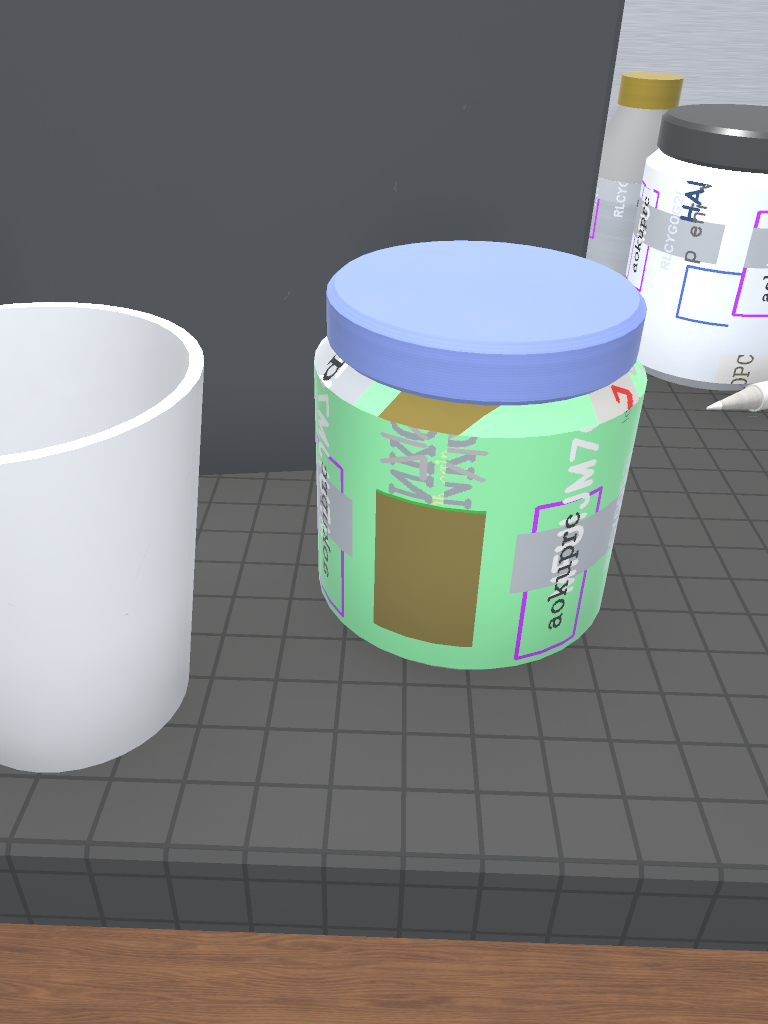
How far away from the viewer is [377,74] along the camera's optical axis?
0.822ft

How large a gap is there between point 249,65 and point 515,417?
0.452ft

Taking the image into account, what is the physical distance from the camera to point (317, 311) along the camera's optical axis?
0.29 m

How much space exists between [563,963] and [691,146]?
99.3 centimetres

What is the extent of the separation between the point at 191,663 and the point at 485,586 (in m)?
0.08

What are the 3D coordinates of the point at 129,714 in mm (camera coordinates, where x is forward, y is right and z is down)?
(200, -59, 47)

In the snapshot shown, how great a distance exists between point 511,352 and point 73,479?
9.1cm

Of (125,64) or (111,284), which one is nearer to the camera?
(125,64)

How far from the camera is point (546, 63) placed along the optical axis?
0.835 ft

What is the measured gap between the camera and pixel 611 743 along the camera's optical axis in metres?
0.21

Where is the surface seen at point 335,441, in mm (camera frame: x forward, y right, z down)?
(211, -12, -17)

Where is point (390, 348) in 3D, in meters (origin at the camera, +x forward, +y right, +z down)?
(0.188, 0.001, -0.036)

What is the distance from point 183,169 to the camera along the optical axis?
25.8 cm

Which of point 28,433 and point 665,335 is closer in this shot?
point 28,433

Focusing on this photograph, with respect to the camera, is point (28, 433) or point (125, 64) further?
point (125, 64)

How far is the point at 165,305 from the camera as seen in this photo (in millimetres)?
280

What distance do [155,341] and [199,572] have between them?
88mm

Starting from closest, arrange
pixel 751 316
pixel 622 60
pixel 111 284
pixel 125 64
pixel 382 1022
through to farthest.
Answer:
pixel 125 64, pixel 111 284, pixel 751 316, pixel 622 60, pixel 382 1022

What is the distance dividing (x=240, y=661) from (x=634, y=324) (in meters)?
0.13

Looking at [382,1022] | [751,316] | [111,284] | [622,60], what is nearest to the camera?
[111,284]

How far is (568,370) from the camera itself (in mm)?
186

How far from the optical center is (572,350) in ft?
0.60

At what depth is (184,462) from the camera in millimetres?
177
